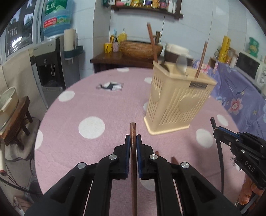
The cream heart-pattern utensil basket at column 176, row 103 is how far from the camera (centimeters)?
17.7 cm
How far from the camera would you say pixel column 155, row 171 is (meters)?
0.065 m
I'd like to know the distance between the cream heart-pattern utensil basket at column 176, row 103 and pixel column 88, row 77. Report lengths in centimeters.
41.6 cm
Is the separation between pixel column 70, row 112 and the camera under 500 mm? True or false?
true
